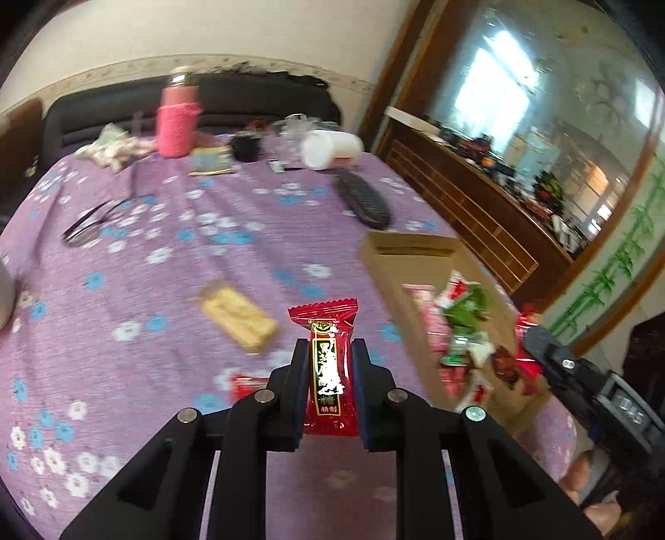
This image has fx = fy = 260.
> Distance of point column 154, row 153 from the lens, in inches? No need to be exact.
~15 in
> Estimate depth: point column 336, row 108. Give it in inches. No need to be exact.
~53 in
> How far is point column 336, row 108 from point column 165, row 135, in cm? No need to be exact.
~133 cm
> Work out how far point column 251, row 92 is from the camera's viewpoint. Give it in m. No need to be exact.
~1.07 m
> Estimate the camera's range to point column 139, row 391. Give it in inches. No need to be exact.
~6 in
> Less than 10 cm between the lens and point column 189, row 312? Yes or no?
No
